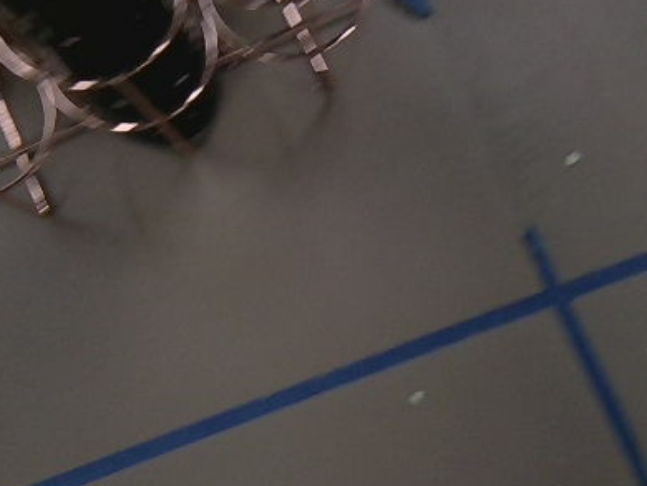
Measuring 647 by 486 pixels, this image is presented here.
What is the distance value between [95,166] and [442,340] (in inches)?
8.54

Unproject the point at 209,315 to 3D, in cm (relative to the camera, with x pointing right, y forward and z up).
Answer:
(-6.2, 42.2, -4.0)

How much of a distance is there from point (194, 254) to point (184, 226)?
0.017 m

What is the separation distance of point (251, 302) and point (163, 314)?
48 millimetres

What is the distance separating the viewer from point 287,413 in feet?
1.347

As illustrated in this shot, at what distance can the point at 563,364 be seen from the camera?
408mm

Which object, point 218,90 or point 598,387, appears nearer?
point 598,387

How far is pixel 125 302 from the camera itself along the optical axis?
425mm

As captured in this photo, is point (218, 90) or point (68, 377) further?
point (218, 90)

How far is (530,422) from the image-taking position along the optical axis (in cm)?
40.3

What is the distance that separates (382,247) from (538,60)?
142 mm

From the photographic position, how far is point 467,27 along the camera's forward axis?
0.448 m

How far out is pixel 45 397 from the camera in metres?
0.418

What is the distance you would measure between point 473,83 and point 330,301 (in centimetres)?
14.9

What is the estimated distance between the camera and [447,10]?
17.75 inches

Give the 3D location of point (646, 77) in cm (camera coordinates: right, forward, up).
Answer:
(18.5, 43.7, 9.5)

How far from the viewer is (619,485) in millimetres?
395

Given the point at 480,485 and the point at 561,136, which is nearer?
the point at 480,485

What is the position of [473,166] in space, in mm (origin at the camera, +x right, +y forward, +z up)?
(84, 432, 43)

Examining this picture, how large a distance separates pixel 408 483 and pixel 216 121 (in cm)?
22.5

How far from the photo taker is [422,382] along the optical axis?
1.344ft
